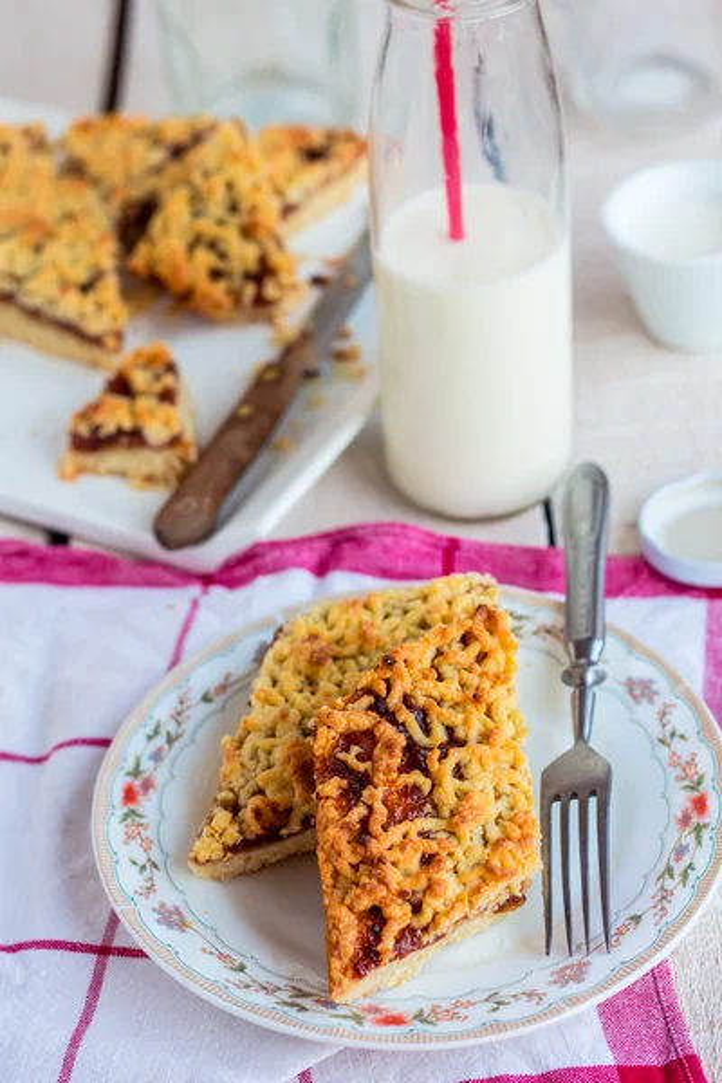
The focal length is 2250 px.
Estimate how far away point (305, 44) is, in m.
1.061
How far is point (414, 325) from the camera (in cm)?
75.9
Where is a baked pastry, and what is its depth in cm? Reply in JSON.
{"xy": [423, 804], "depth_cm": 62.7}
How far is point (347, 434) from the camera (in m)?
0.827
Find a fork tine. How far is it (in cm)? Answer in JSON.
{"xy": [603, 861], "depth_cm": 63.1}
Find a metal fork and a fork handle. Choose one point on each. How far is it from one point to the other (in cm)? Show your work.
Metal fork: at (582, 683), depth ≈ 69.0 cm
Fork handle: at (585, 562), depth ≈ 72.3 cm
Offset across the image ≈ 3.7 cm
Depth offset = 72.3 - 69.0 = 3.3 cm
Straight-line distance = sqrt(offset across the image^2 + depth offset^2) = sqrt(3.7^2 + 3.3^2) = 5.0 cm
